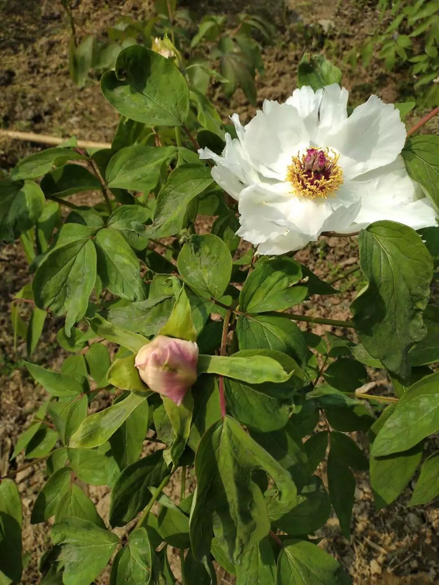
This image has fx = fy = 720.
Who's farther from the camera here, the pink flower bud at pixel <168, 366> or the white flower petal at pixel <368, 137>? white flower petal
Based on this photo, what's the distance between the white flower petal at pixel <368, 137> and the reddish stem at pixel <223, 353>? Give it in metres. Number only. 0.181
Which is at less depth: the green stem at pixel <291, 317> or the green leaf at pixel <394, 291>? green leaf
